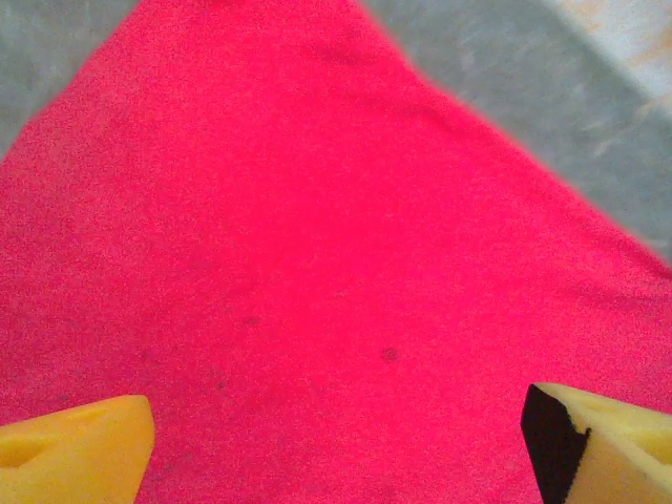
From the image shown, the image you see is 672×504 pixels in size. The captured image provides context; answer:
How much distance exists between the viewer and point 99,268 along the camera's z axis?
0.180 m

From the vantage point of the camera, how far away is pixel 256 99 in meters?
0.218

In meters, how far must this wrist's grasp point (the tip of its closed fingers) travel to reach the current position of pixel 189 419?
0.120

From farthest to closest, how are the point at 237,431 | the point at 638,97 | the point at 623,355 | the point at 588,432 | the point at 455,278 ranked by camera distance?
1. the point at 638,97
2. the point at 623,355
3. the point at 455,278
4. the point at 237,431
5. the point at 588,432

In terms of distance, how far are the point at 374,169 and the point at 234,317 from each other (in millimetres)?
114

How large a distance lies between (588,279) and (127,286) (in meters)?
0.302

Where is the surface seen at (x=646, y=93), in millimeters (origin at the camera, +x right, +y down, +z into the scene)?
(279, -141, 363)

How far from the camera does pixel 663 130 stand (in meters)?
0.364

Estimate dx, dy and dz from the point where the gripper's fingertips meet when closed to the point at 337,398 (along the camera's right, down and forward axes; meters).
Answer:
(0.002, 0.041, 0.120)

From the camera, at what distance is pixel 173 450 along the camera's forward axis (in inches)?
7.16

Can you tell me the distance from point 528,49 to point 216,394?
0.320 meters

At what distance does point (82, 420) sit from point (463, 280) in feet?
0.718

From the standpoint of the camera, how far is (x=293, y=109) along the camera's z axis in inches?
8.84

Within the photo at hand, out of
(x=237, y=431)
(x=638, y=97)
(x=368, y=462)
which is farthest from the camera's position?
(x=638, y=97)

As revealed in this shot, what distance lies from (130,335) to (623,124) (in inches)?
15.64

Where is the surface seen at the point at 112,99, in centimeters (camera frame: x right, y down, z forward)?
(-10.1, -7.1, 19.0)

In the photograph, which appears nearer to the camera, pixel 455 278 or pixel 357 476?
pixel 357 476

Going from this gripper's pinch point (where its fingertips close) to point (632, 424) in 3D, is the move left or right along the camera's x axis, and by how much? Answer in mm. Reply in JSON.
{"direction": "right", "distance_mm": 51}

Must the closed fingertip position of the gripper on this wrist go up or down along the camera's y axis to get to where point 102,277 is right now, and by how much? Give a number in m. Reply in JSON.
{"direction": "up", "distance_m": 0.024}

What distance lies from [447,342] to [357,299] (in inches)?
2.52

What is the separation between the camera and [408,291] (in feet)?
0.780

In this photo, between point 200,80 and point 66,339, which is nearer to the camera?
point 66,339

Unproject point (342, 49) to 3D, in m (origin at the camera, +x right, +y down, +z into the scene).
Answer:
(0.007, -0.119, 0.240)

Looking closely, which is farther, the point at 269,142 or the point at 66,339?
the point at 269,142

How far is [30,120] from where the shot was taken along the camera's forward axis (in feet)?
0.581

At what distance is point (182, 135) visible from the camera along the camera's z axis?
0.201 m

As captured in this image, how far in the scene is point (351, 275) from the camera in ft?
0.738
